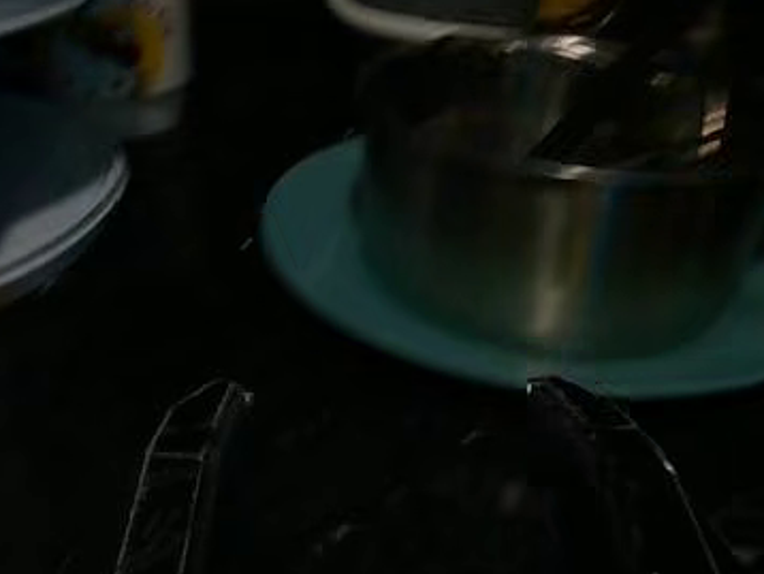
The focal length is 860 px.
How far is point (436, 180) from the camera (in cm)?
27.7
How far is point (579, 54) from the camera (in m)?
0.339
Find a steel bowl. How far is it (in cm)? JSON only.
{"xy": [457, 101], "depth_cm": 34.0}
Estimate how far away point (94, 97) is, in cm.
43.4
